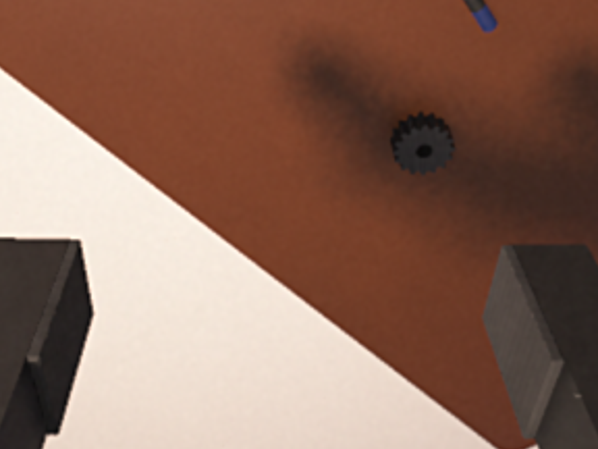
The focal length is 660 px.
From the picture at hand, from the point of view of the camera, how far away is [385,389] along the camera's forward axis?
461mm

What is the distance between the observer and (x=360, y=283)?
15.50 inches

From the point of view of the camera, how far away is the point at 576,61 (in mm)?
298

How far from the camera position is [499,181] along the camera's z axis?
1.131 ft

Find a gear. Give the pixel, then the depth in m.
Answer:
(422, 144), 0.313 m
